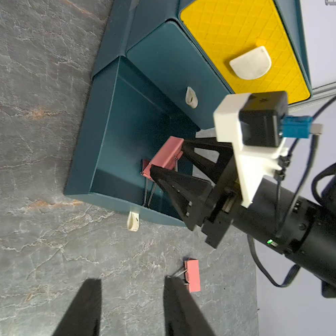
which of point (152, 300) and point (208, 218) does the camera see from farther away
Point (152, 300)
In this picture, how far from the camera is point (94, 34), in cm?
33.0cm
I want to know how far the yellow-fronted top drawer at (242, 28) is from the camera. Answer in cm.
23.0cm
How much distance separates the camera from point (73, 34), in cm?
29.8cm
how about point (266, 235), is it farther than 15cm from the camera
Yes
